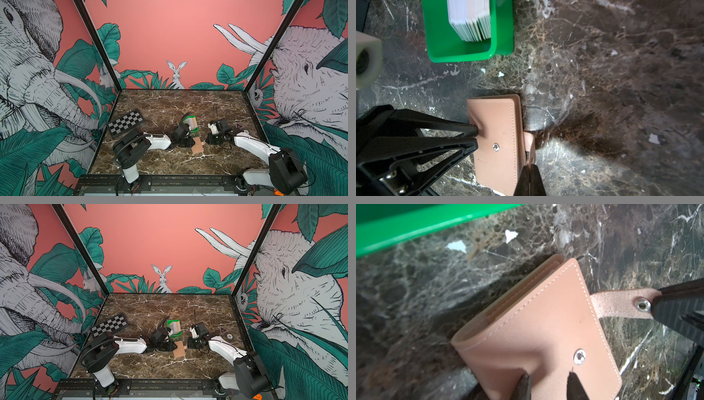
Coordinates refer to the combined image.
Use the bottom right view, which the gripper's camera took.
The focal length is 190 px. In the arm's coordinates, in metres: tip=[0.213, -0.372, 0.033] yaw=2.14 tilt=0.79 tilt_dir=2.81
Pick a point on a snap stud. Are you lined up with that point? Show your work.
Snap stud: pixel (580, 356)
Where the gripper would land, going straight down: (539, 380)
Gap right in the image ≈ 0.030 m
Gap up in the image ≈ 0.004 m
Image right, in the arm's axes = (cos(yaw), sin(yaw)) = (cos(2.14), sin(2.14)) = (-0.539, 0.842)
Image up, in the arm's axes = (-sin(yaw), cos(yaw)) = (-0.842, -0.539)
Move = gap right · image right + gap up · image up = 0.030 · (-0.539, 0.842) + 0.004 · (-0.842, -0.539) = (-0.020, 0.023) m
New position = tip + move = (0.213, -0.372) + (-0.020, 0.023) = (0.193, -0.349) m
Distance to move = √((-0.020)² + 0.023²) = 0.030 m
Lined up (within 0.02 m)? 0.030 ≥ 0.02, so no
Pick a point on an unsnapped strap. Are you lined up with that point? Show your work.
Unsnapped strap: pixel (617, 304)
Where the gripper would land, going straight down: (539, 380)
Gap right in the image ≈ 0.064 m
Gap up in the image ≈ 0.033 m
Image right, in the arm's axes = (cos(yaw), sin(yaw)) = (cos(2.14), sin(2.14)) = (-0.539, 0.842)
Image up, in the arm's axes = (-sin(yaw), cos(yaw)) = (-0.842, -0.539)
Move = gap right · image right + gap up · image up = 0.064 · (-0.539, 0.842) + 0.033 · (-0.842, -0.539) = (-0.062, 0.036) m
New position = tip + move = (0.213, -0.372) + (-0.062, 0.036) = (0.151, -0.336) m
Distance to move = √((-0.062)² + 0.036²) = 0.072 m
Lined up (within 0.02 m)? 0.072 ≥ 0.02, so no
